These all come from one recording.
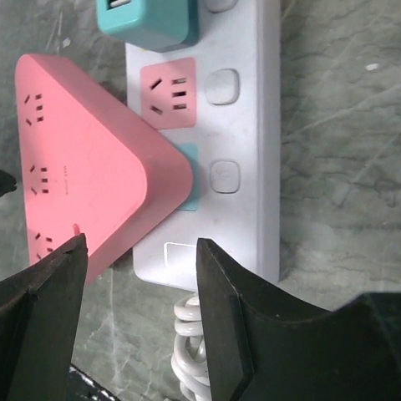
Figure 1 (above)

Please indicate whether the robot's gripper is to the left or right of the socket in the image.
Right
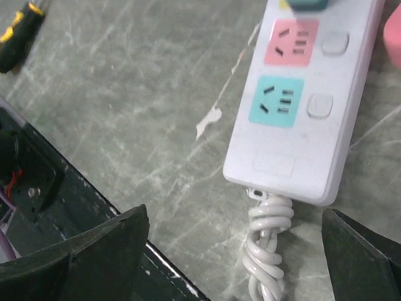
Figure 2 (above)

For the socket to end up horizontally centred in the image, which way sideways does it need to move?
Left
